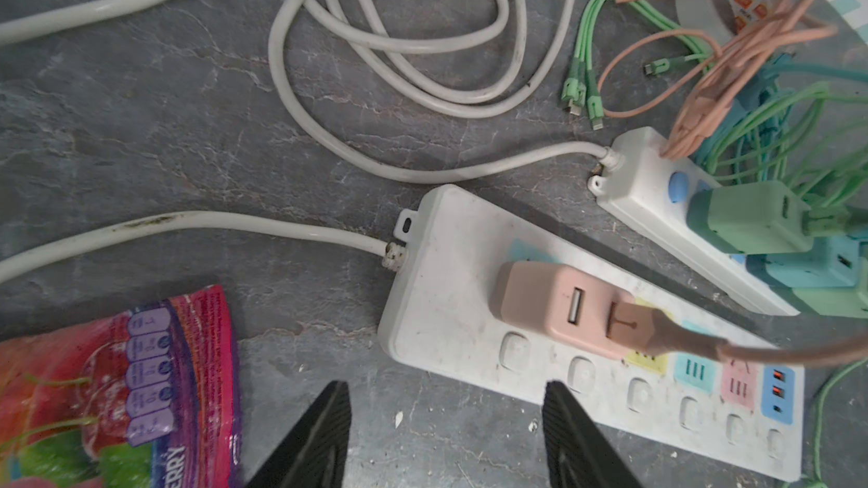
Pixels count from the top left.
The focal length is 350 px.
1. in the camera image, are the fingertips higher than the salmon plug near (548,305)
No.
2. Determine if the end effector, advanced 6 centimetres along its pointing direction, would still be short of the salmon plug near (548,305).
No.
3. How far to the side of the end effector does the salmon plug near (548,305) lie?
3.9 centimetres to the right.
